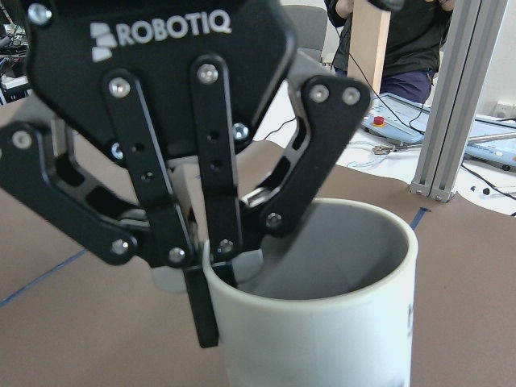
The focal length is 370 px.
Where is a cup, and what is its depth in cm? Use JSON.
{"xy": [321, 318], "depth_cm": 11.7}
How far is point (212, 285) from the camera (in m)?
0.138
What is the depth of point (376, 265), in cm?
17.2
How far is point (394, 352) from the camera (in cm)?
13.6
